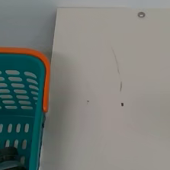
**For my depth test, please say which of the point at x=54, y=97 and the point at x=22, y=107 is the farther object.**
point at x=22, y=107

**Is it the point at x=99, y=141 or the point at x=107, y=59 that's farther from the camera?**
point at x=107, y=59

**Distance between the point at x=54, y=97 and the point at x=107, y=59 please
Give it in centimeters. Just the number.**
12.1

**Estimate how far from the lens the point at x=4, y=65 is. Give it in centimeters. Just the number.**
54.1

